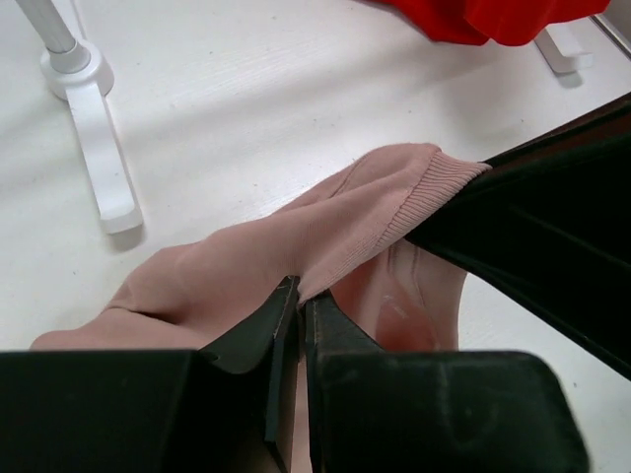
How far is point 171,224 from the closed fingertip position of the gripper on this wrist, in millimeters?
236

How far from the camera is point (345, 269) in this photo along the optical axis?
12.0 cm

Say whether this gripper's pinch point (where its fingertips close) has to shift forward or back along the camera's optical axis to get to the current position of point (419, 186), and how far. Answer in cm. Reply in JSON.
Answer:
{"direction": "back", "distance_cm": 3.9}

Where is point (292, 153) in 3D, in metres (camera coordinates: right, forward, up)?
(-0.025, 0.379, 0.087)

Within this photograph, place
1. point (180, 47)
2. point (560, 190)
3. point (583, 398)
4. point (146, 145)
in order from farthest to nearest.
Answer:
point (180, 47)
point (146, 145)
point (583, 398)
point (560, 190)

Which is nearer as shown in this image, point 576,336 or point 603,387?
point 576,336

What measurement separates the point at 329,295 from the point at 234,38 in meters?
0.40

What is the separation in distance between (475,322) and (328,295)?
261 millimetres

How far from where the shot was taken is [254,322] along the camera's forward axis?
0.10 m

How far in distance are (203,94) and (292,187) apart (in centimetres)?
14.0

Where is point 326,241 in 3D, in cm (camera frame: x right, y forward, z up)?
(0.3, 13.5, 0.0)

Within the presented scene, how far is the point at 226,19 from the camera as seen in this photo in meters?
0.43

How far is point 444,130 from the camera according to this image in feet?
1.31

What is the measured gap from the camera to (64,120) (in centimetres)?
37.2

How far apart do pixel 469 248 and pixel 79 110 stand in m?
0.38

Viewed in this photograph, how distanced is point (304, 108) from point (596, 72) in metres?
0.35

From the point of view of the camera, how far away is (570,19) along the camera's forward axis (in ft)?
1.02

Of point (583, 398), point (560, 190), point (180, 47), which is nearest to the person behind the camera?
point (560, 190)

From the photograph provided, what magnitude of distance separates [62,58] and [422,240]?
386 millimetres

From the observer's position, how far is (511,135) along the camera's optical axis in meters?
0.41

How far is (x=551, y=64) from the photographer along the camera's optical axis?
0.44 meters

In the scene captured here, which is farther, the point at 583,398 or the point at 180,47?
the point at 180,47

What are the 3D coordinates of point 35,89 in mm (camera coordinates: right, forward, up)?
(-282, 381, 153)

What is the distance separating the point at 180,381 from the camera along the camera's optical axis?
0.03 metres

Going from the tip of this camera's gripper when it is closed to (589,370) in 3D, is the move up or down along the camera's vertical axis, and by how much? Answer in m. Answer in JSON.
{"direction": "down", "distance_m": 0.095}

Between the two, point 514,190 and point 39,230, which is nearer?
point 514,190

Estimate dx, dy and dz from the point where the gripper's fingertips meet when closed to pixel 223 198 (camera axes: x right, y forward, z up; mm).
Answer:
(-82, 208, 57)
